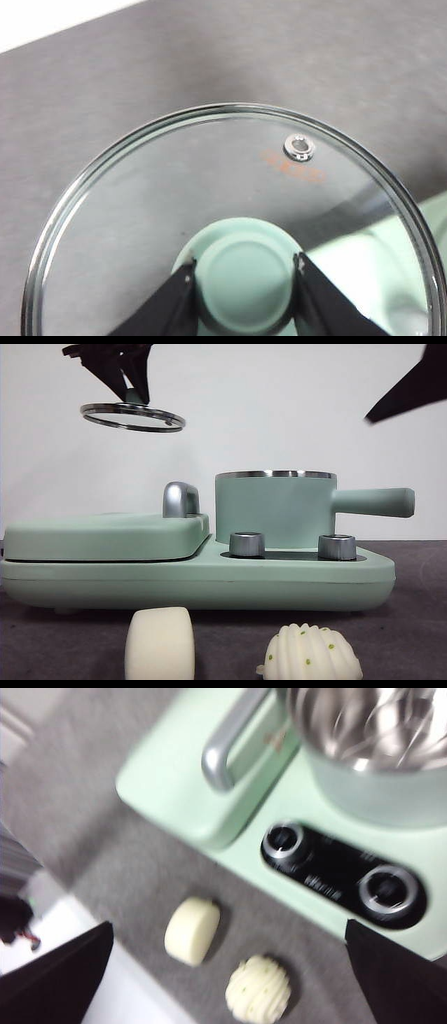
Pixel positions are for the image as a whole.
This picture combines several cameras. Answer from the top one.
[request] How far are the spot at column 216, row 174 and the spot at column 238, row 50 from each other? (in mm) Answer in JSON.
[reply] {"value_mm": 335}
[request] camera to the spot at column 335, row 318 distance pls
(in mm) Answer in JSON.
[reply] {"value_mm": 81}
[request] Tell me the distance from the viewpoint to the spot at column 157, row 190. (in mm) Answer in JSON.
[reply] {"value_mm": 165}
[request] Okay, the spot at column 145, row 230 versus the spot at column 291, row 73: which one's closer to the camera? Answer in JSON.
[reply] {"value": "spot at column 145, row 230"}
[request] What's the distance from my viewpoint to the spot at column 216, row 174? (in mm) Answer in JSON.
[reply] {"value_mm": 167}
